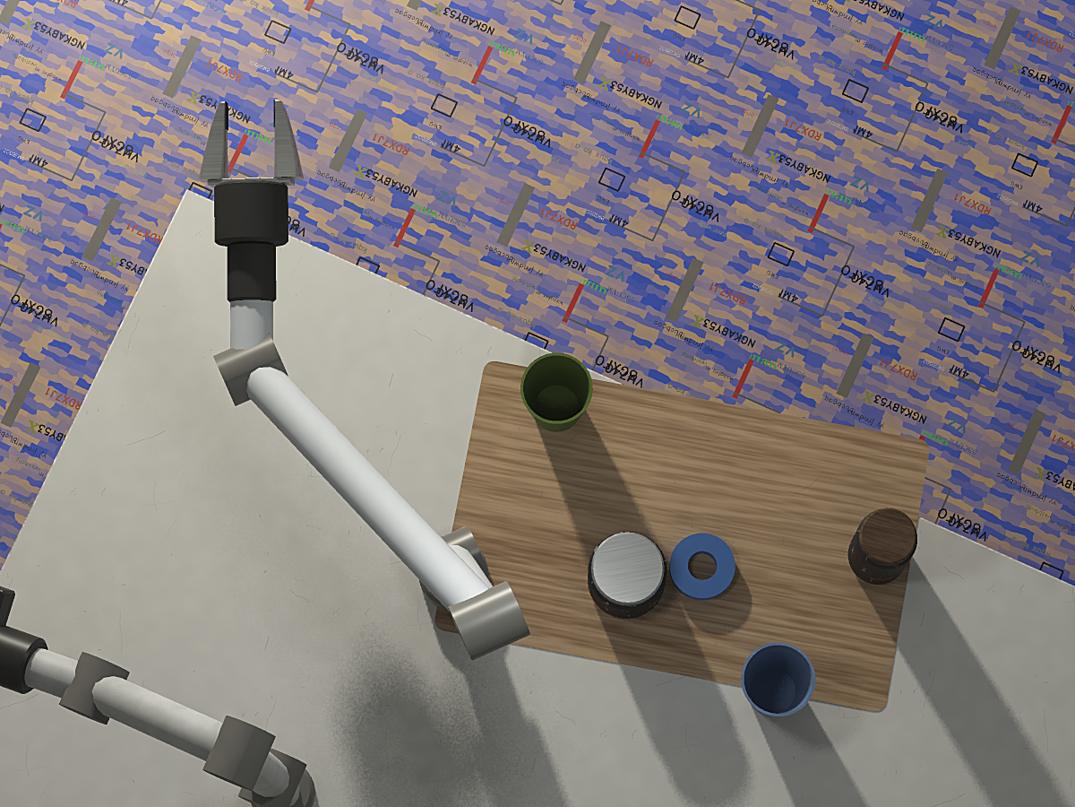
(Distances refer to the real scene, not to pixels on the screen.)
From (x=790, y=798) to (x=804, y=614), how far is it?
0.202 meters

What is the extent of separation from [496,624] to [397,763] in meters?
0.458

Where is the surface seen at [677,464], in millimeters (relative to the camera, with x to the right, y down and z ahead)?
(155, 68, 4109)

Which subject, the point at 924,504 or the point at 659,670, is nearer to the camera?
the point at 659,670

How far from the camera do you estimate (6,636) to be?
3815mm

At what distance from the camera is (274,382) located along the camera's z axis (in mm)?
3839

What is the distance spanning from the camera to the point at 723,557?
4070 millimetres

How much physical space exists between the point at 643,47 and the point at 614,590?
3.848 feet

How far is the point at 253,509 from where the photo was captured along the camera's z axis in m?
4.103

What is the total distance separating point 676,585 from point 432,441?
31.5 centimetres

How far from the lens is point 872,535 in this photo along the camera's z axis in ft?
12.957

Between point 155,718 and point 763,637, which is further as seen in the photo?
point 763,637

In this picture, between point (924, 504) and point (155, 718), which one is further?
point (924, 504)

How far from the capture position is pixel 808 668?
396.5cm

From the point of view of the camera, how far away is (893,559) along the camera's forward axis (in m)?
3.944

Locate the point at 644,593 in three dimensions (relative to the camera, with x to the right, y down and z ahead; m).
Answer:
(0.115, 0.203, 3.984)

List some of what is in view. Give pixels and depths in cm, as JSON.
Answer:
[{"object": "cup", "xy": [778, 679], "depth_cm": 405.9}]

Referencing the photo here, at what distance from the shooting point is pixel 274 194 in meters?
3.867
